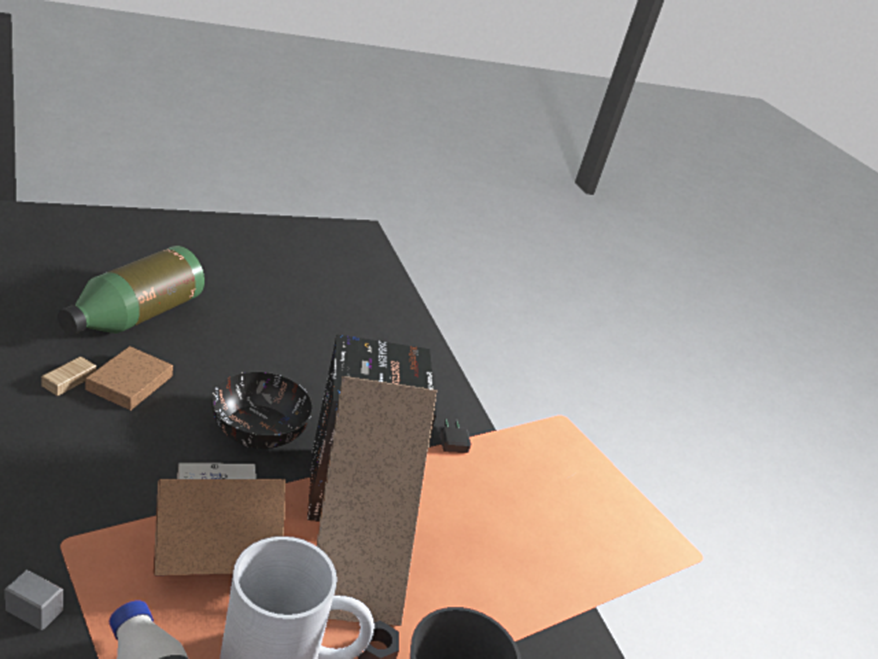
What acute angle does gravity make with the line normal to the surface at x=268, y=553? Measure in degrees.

90

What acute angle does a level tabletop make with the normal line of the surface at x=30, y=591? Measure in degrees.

89

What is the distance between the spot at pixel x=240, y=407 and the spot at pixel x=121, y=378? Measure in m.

0.127

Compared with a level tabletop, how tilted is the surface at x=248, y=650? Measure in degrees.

90

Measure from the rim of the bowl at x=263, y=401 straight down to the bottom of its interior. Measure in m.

0.033

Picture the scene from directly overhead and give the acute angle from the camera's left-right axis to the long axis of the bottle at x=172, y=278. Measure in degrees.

59

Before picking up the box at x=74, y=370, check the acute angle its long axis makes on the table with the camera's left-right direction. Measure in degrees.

61

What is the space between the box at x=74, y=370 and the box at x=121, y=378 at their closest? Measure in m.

0.007

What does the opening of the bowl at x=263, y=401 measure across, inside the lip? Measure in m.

0.101

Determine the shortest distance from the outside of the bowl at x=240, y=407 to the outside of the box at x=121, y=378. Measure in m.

0.072

